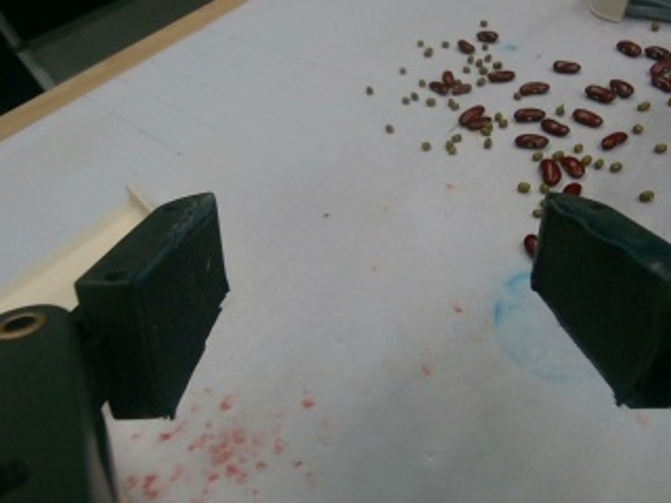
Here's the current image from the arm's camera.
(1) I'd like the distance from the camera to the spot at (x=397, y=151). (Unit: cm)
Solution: 25.2 cm
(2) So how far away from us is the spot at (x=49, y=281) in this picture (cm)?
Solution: 24.0 cm
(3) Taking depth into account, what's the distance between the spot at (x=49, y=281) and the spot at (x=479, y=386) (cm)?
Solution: 21.6 cm
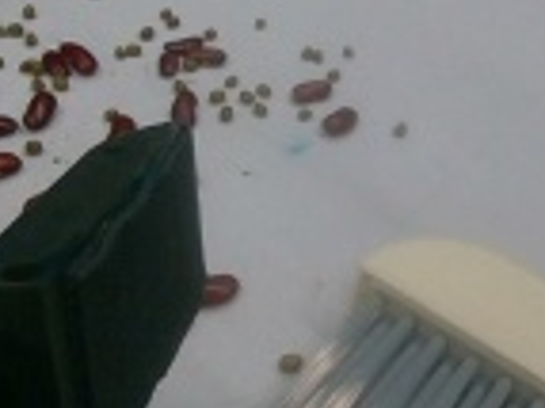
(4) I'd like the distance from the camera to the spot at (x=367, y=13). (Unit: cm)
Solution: 34.8 cm
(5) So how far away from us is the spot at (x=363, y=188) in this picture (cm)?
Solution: 26.8 cm
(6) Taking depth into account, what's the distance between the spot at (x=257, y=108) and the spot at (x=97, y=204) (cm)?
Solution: 21.4 cm
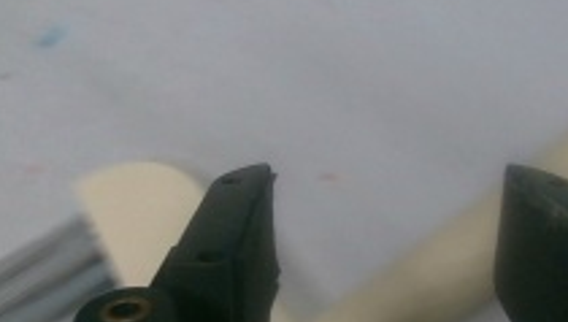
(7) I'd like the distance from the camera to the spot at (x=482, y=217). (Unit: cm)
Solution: 14.8 cm
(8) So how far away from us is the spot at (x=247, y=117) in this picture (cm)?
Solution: 19.5 cm
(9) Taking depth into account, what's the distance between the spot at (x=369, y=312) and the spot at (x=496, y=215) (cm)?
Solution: 4.1 cm
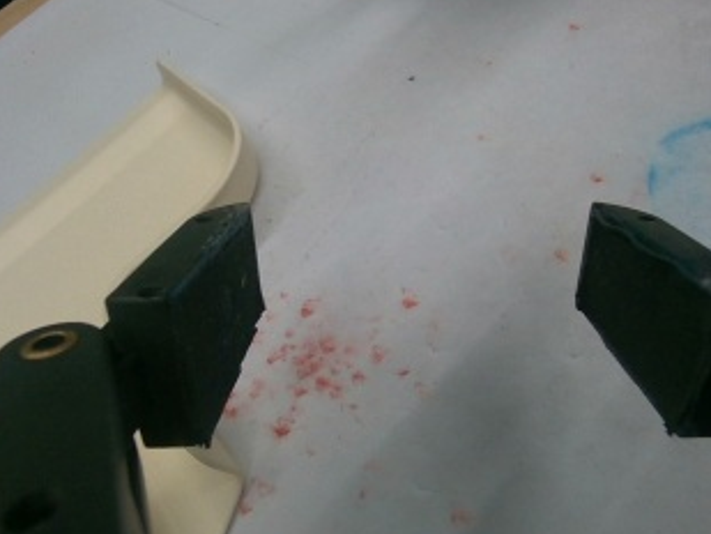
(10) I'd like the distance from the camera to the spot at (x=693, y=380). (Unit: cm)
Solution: 7.3 cm
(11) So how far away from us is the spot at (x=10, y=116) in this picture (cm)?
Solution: 27.7 cm
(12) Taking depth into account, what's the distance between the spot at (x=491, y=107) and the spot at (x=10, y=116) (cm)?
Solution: 25.2 cm
